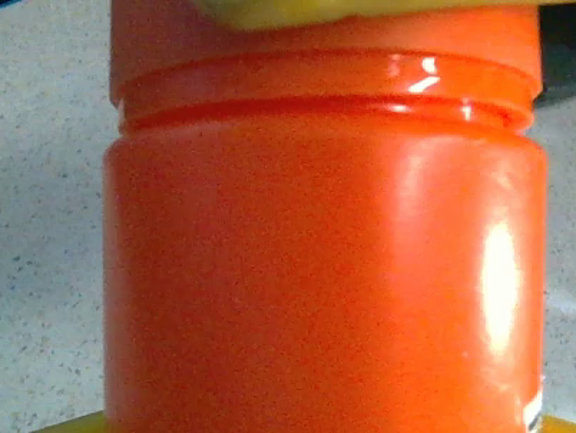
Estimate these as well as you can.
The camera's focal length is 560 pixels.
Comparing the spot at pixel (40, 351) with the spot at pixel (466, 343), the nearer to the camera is the spot at pixel (466, 343).
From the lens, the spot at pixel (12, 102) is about 46.1 cm away.
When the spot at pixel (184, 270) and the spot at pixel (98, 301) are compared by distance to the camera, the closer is the spot at pixel (184, 270).
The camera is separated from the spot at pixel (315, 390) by 5.0 cm.
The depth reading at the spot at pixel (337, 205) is 5.0 cm.
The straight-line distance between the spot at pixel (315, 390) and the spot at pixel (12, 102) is 48.1 cm.
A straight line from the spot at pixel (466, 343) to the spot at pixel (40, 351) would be 31.8 cm long.
